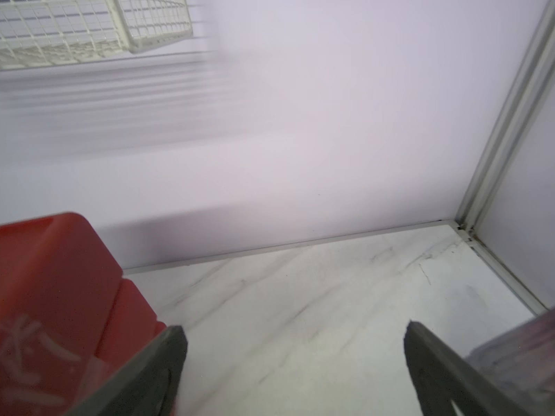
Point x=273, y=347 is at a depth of 11.9 inches.
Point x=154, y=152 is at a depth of 13.6 inches.
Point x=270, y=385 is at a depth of 10.8 inches.
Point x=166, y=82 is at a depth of 11.7 inches.
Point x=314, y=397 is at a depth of 10.3 inches.
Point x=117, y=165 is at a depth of 13.8 inches.
